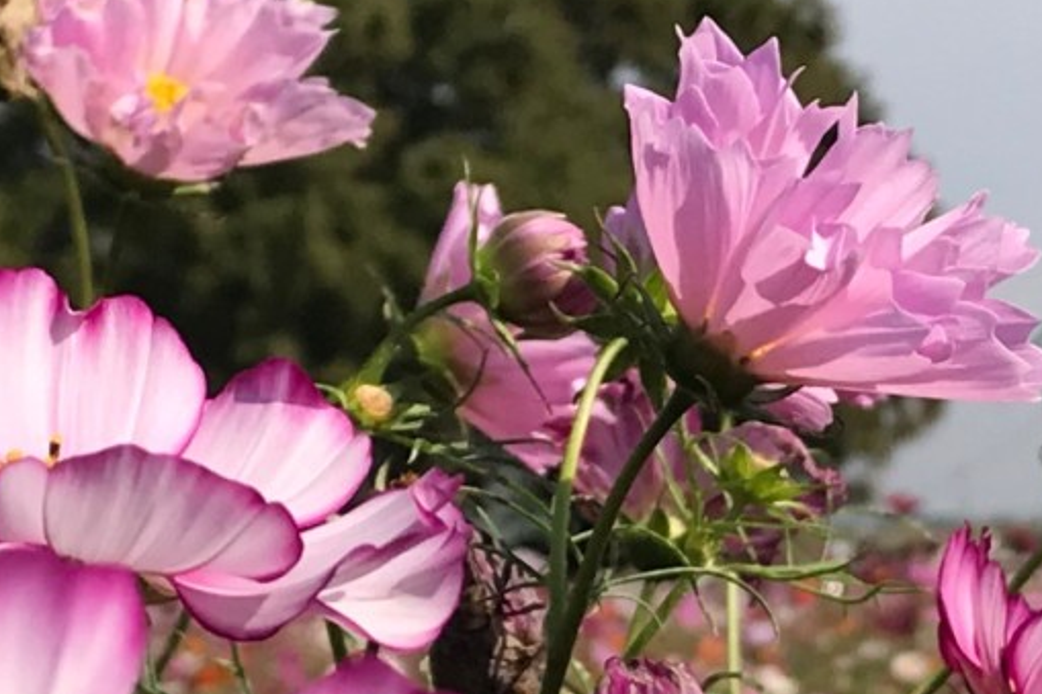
Of pixel <76, 103> and the magenta cosmos flower at <817, 242>, the one farther from the camera is pixel <76, 103>.
The camera's distance to the thin flower stalk at <596, 553> comes out to 46.8 centimetres.
In this photo, of pixel <211, 76> and pixel <854, 349>, the one closer to the camera is pixel <854, 349>.
The range from the camera to pixel <398, 588> is 43.1 centimetres.
